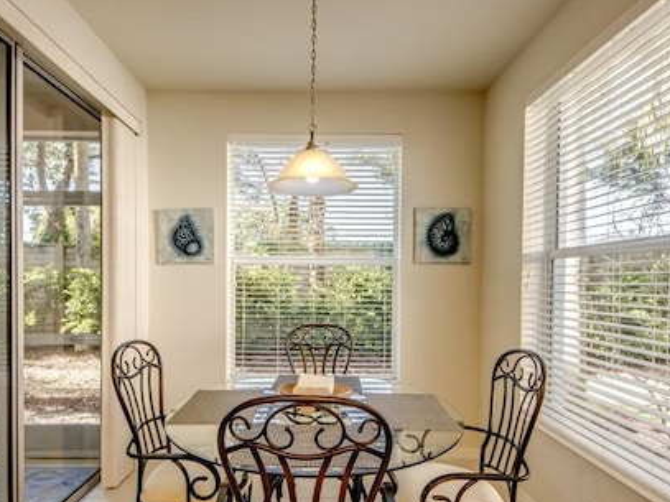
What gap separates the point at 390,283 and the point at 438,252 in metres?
0.41

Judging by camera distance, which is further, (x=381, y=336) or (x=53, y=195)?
(x=381, y=336)

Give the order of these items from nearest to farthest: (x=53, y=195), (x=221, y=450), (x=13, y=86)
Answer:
1. (x=221, y=450)
2. (x=13, y=86)
3. (x=53, y=195)

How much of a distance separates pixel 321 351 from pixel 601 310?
1779 mm

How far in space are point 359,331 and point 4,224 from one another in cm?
230

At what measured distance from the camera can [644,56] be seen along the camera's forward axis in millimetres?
1890

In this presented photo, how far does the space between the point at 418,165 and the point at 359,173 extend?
0.43m

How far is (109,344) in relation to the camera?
2.72 meters

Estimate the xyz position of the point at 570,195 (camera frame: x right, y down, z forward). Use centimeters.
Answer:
(115, -27, 237)

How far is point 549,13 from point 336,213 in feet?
5.53

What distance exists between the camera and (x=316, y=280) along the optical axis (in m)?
3.38

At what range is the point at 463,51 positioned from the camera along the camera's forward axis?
2.88 metres

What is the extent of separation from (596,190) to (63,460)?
311 cm

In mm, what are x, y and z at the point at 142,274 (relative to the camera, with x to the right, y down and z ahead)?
(-1378, 170, 3179)

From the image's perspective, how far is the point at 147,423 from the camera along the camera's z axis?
6.53 ft

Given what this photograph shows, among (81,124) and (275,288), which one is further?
(275,288)

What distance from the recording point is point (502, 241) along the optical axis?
3.07 meters

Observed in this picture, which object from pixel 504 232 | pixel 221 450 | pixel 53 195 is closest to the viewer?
pixel 221 450

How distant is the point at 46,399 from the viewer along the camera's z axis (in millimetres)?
2300

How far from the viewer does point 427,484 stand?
174cm

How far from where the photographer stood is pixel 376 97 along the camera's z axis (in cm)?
344

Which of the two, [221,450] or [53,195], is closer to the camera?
[221,450]

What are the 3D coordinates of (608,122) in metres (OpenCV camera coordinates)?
(1.17, -0.54, 2.10)
